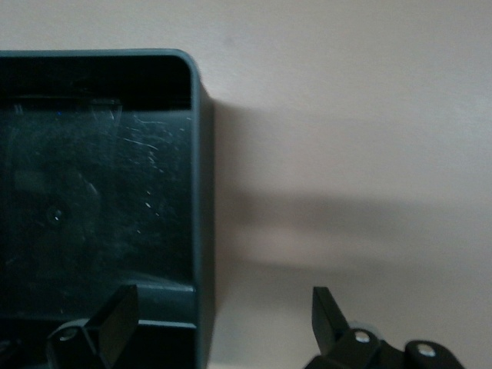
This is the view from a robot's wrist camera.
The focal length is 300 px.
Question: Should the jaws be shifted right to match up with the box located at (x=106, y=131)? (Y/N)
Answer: N

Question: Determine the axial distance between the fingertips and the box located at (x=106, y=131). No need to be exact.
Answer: Around 12 cm

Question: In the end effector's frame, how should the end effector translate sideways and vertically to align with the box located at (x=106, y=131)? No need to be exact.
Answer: Left: 12 cm, up: 10 cm

